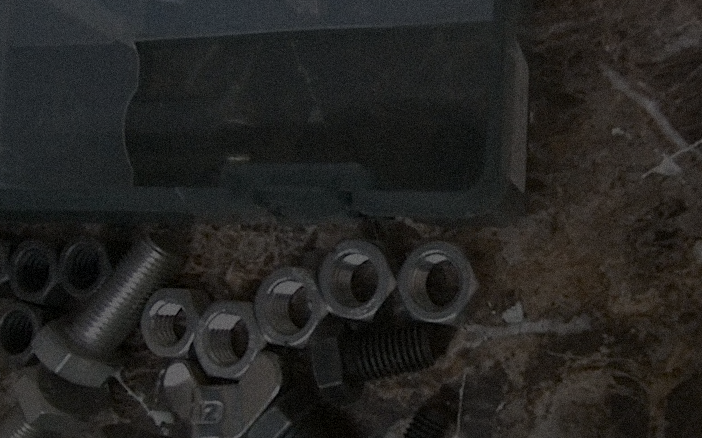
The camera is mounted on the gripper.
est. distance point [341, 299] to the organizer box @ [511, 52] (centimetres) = 9.0
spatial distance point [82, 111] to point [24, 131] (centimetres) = 2.1
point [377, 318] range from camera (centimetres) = 19.7
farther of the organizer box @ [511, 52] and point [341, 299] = point [341, 299]
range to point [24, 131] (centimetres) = 21.9
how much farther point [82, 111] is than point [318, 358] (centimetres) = 5.0
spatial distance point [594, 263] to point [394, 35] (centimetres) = 9.8
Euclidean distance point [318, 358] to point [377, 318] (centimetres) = 2.3
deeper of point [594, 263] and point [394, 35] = point [394, 35]
